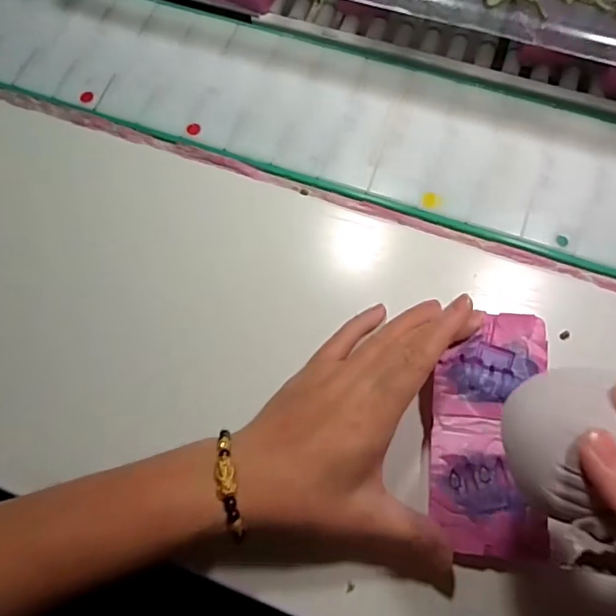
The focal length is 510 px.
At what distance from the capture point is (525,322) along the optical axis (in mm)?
308

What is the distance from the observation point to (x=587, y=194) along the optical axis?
342 mm

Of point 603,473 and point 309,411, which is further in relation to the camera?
point 309,411

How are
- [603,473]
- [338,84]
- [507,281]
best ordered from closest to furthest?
[603,473] → [338,84] → [507,281]

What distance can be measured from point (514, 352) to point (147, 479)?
0.719 feet

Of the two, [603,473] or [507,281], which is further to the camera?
[507,281]

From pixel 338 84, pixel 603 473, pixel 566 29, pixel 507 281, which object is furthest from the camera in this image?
pixel 507 281

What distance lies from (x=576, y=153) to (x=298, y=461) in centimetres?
28.7

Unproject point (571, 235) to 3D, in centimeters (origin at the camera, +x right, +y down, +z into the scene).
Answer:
(18.7, -5.2, 33.9)

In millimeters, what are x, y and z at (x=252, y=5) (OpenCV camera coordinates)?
(-46, -258, 411)

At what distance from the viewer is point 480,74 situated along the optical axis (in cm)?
37.8

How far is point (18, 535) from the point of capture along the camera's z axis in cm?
28.0

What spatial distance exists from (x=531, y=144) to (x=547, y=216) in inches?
2.25

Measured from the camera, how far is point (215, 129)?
39.1 cm

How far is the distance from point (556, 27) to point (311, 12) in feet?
0.722

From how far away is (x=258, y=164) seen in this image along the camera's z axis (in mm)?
381

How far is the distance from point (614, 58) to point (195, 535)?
1.162ft

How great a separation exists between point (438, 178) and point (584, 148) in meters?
0.111

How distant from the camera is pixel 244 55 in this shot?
40.0cm

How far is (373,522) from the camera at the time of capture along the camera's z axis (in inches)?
11.17

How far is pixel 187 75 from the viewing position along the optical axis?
40.1cm

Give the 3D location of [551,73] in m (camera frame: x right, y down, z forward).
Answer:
(0.196, -0.188, 0.371)

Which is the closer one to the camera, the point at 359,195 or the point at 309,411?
the point at 309,411
